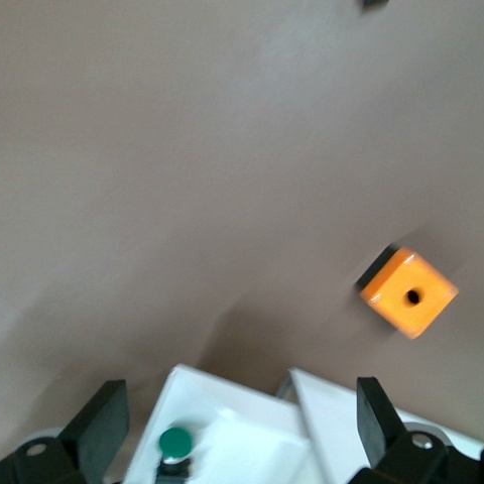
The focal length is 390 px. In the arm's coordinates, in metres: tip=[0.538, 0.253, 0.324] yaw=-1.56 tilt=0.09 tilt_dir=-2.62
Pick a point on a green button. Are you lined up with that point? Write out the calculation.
Green button: pixel (176, 443)
Spot straight below the gripper: (245, 241)
Error right in the image: about -0.079 m
Error up in the image: about -0.207 m
Image right, in the arm's axes = (cos(yaw), sin(yaw)) = (cos(-1.56), sin(-1.56)) = (0.011, -1.000)
Image up, in the arm's axes = (-sin(yaw), cos(yaw)) = (1.000, 0.011)
Move = error right * image right + error up * image up = -0.079 * (0.011, -1.000) + (-0.207) * (1.000, 0.011) = (-0.208, 0.077) m
Goal = tip + move = (0.538, 0.253) + (-0.208, 0.077) = (0.330, 0.330) m
Length of the move = sqrt((-0.208)^2 + 0.077^2) = 0.222 m
Lined up (within 0.02 m)? 0.222 >= 0.02, so no
